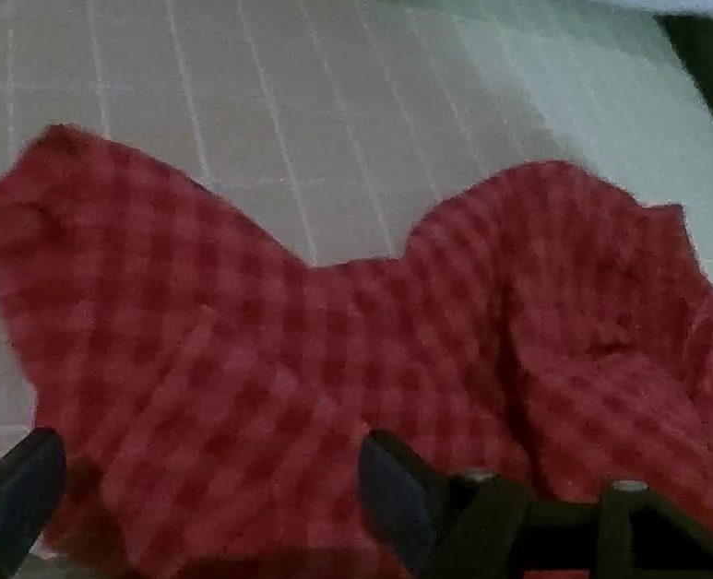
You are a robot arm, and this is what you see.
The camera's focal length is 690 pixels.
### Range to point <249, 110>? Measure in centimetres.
29.5 cm

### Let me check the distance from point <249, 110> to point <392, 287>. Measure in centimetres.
10.2 cm

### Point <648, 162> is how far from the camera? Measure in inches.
18.0 in

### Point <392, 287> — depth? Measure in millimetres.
270 mm

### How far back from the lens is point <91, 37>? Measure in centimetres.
27.1 cm

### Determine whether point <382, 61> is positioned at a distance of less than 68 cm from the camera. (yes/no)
Yes

